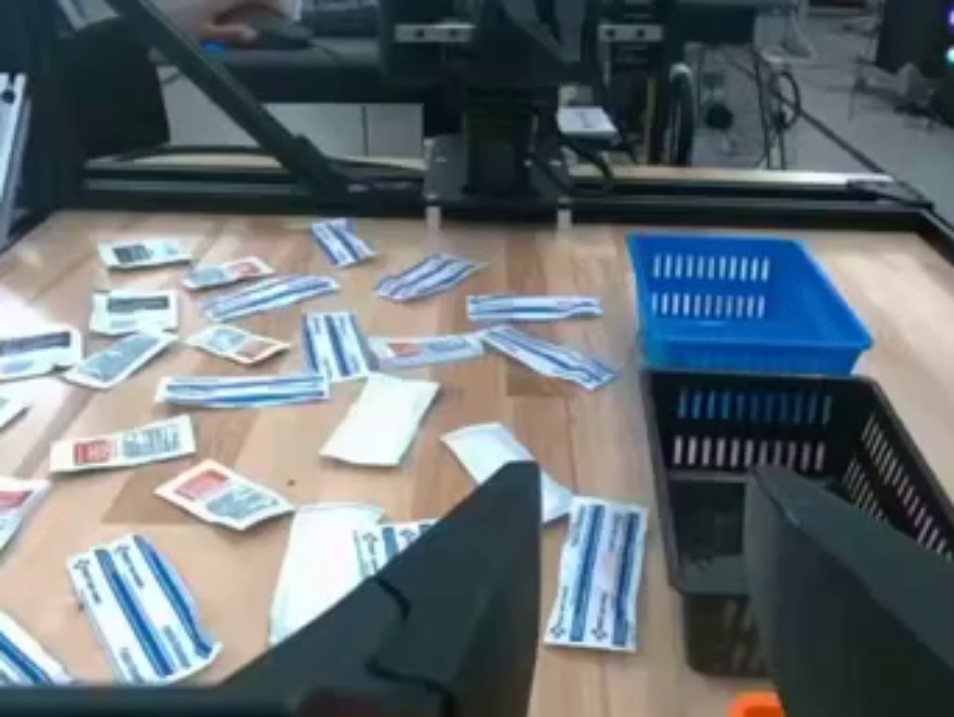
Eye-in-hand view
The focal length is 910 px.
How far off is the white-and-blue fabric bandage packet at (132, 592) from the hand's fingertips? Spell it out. thirty-one centimetres
